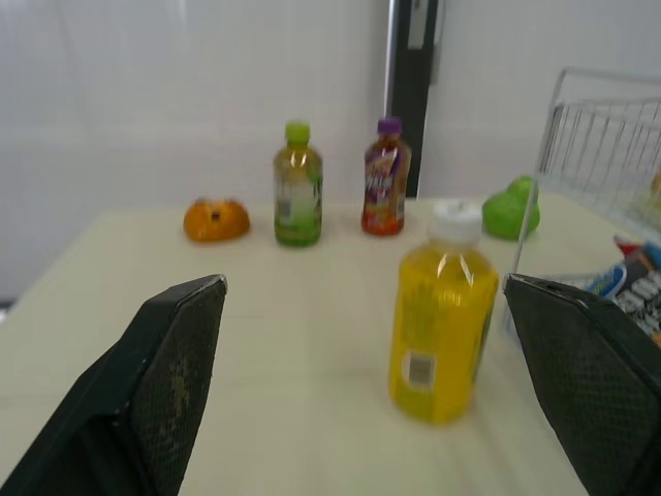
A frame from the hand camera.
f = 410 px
farther target (pixel (444,414), the small yellow bottle located at (441,314)): pixel (444,414)
farther target (pixel (432,427), pixel (590,407)): pixel (432,427)
farther target (pixel (511,199), pixel (377,96)): pixel (377,96)
farther target (pixel (434,73), pixel (171,292)): pixel (434,73)
